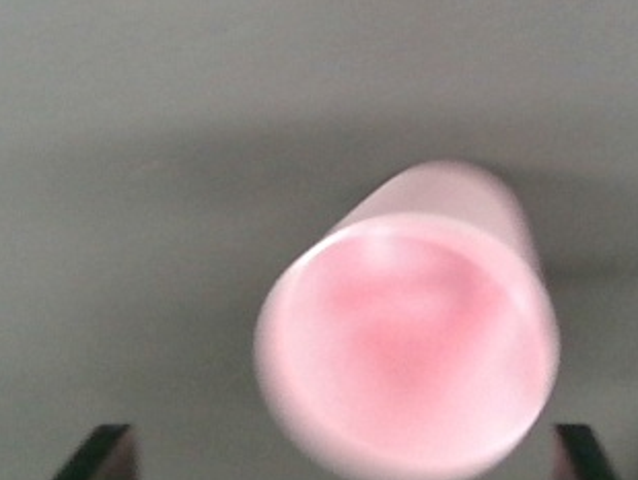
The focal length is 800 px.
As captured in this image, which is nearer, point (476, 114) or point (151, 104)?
point (476, 114)

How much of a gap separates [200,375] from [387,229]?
15.2 cm

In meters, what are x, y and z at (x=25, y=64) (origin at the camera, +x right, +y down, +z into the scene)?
(-0.109, -0.065, 0.300)

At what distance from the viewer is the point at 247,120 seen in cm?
28.6

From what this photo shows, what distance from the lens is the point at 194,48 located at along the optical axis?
0.921 ft

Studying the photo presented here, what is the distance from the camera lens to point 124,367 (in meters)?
0.340

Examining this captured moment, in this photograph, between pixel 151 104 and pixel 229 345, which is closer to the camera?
pixel 151 104

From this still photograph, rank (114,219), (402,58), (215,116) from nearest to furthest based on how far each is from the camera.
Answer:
(402,58) → (215,116) → (114,219)

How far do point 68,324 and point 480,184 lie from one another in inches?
7.16

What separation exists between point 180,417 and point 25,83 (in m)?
0.147

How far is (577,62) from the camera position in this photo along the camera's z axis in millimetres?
250

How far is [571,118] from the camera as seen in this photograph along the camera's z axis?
257mm

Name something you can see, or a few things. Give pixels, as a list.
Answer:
- pink cup [404, 343]

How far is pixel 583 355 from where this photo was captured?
287 mm

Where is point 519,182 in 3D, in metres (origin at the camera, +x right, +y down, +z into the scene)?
(0.069, -0.020, 0.269)

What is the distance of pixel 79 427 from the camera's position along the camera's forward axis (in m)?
0.358

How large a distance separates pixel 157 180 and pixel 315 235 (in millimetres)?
64

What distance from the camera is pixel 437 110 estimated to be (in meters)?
0.267
